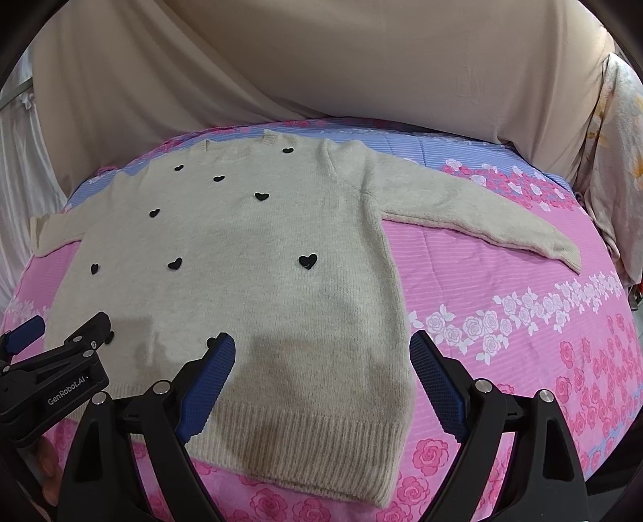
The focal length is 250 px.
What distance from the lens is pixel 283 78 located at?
1.336 ft

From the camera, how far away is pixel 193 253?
0.855 ft

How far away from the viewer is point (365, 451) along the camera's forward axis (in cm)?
13.7

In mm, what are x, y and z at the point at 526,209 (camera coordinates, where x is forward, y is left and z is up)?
(297, -336, 97)

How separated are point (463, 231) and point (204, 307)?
1.009ft

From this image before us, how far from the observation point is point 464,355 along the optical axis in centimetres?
18.5

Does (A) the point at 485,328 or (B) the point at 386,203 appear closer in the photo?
(A) the point at 485,328

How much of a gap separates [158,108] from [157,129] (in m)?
0.067

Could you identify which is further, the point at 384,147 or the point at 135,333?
the point at 384,147

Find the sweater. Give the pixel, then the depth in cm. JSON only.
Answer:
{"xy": [261, 281], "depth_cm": 23.4}

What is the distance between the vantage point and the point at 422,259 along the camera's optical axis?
0.255 m

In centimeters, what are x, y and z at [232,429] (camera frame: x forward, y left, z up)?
(15.0, 6.9, -12.3)

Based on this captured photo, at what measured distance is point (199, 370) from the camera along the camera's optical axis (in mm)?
78

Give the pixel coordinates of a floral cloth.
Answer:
(615, 161)

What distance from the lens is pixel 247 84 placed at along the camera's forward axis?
0.426m

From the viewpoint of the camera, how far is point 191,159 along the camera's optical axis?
0.403 meters

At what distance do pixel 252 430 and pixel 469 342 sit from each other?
0.656 ft

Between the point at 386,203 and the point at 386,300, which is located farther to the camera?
the point at 386,203

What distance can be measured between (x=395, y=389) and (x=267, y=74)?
0.584 meters
